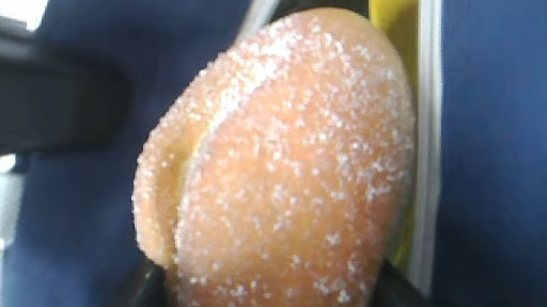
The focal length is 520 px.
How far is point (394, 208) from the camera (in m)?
0.10
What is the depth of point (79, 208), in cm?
14.9
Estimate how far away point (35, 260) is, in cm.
14.4
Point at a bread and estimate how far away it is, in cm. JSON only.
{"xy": [276, 224], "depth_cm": 9.3}
